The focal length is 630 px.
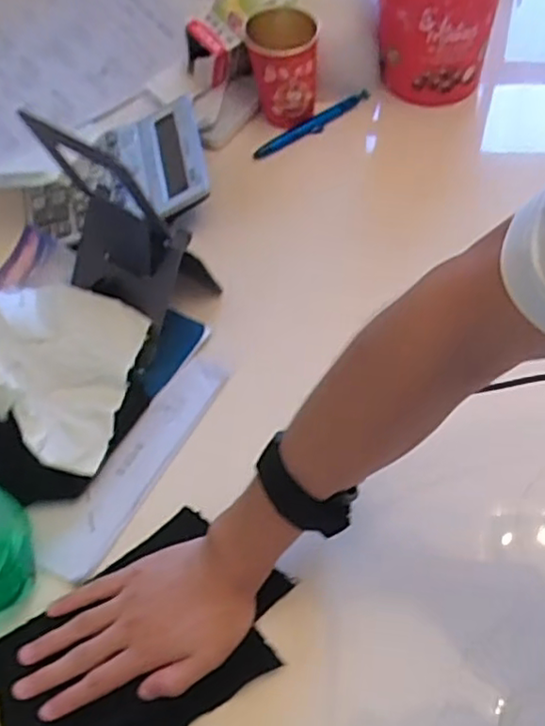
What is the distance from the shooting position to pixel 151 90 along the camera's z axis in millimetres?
743

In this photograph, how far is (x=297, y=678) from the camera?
1.274 ft

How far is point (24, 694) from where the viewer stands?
0.401 metres

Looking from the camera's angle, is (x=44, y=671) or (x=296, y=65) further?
(x=296, y=65)

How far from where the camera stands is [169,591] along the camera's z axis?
0.414 m

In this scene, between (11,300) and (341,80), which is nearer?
(11,300)

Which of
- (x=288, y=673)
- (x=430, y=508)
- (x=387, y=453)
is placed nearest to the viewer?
(x=387, y=453)

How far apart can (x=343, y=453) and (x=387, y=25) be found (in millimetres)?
511

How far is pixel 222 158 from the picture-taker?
2.325 ft

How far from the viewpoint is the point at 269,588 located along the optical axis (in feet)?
1.412

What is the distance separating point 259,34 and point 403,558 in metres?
0.518

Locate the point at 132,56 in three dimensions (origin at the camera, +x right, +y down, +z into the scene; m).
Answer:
(-0.141, -0.312, 0.785)

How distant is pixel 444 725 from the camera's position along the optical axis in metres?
0.367

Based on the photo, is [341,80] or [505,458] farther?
[341,80]

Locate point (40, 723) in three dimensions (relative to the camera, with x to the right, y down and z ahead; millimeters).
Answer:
(-151, 236, 391)

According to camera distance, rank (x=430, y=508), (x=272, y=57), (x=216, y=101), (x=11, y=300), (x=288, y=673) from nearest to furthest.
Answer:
1. (x=288, y=673)
2. (x=430, y=508)
3. (x=11, y=300)
4. (x=272, y=57)
5. (x=216, y=101)

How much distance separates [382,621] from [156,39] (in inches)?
26.21

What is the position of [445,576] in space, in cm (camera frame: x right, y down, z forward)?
(12.8, 16.0, 43.1)

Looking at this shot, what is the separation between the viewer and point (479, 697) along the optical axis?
0.376 metres

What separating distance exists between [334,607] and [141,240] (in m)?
0.331

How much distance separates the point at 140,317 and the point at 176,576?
22.6 cm

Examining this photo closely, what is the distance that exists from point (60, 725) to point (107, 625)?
68 mm

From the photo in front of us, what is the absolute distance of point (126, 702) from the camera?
0.394 metres
